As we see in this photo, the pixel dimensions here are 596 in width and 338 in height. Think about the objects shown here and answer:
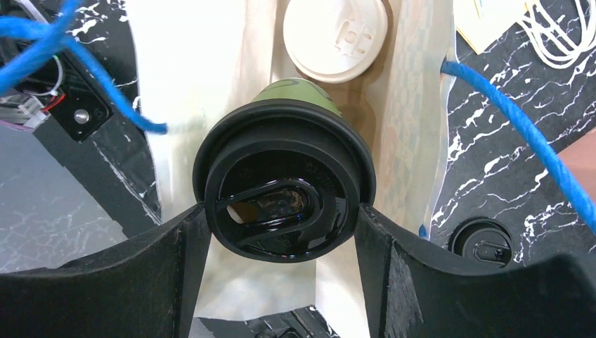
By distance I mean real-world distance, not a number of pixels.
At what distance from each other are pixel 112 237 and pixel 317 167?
0.443 meters

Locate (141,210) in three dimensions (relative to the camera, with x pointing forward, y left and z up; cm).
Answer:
(44.7, 23.1, -5.7)

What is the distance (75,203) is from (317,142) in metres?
0.472

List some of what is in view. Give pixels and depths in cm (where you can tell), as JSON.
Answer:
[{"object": "takeout coffee", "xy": [284, 186], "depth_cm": 13.6}, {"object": "white lid", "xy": [336, 35]}]

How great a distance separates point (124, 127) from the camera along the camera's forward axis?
43.5 centimetres

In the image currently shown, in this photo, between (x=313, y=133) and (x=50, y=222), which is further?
(x=50, y=222)

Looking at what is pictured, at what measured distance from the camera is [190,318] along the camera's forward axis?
0.116 meters

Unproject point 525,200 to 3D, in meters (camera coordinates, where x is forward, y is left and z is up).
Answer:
(0.430, -0.323, -0.040)

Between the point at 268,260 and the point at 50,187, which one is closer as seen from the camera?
the point at 268,260

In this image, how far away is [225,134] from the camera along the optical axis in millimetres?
136

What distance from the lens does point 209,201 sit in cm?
13.6

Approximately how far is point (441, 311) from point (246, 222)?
102 millimetres

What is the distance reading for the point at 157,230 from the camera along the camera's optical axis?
10.5cm

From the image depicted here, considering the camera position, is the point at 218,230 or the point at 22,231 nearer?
the point at 218,230

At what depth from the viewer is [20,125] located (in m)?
0.436

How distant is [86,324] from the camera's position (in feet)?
0.199

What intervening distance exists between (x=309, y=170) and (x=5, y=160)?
21.11 inches

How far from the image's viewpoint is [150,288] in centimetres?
8.6
